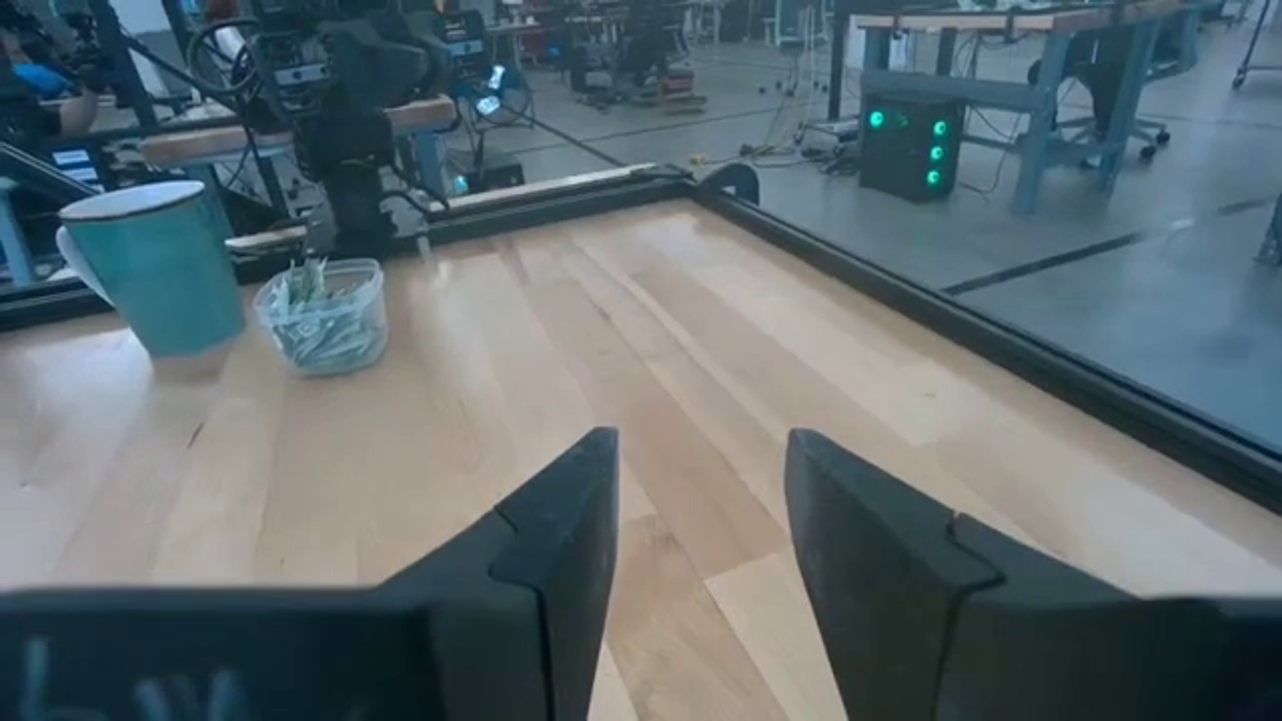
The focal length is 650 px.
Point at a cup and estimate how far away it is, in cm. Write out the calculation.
Pixel: (141, 239)
Endpoints: (127, 189), (171, 356)
Size in pixels = √((171 − 127)² + (356 − 189)²) = 173 px
Real size ≈ 13.2 cm
Distance from the camera = focal length × real size / size in pixels = 650 × 13.2 / 173 = 49.6 cm
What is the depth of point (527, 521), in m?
0.071
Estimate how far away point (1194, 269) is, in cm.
255.1
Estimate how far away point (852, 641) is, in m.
0.080
